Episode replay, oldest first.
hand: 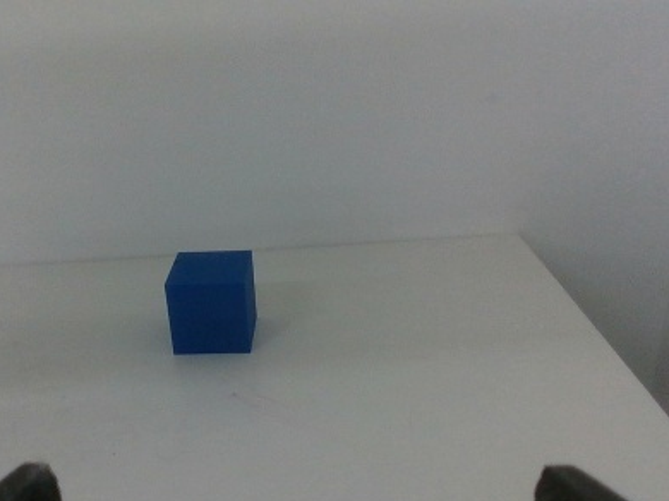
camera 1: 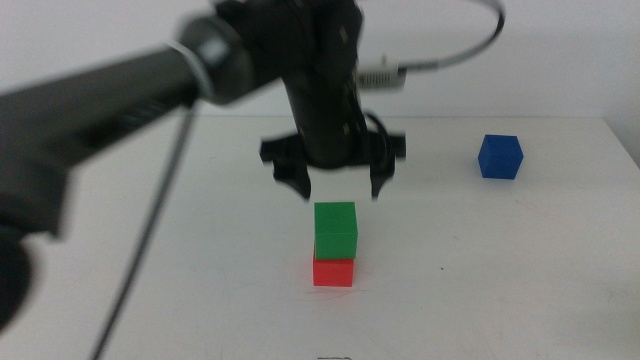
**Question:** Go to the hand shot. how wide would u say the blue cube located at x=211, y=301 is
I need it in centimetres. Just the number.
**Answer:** 5.5

